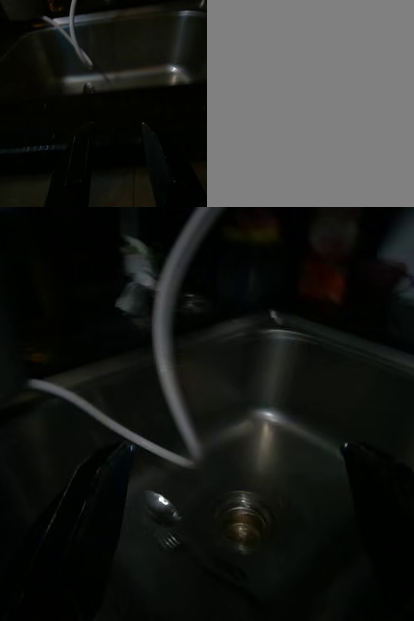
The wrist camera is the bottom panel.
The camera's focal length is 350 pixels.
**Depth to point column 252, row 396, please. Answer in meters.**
0.691 meters

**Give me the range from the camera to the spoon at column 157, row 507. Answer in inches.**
21.4 inches

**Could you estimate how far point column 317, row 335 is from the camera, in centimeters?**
62.4 centimeters

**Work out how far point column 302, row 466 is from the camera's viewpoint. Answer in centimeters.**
63.6 centimeters

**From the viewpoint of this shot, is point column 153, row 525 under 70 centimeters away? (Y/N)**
Y

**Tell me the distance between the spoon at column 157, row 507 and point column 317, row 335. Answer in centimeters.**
40.4 centimeters

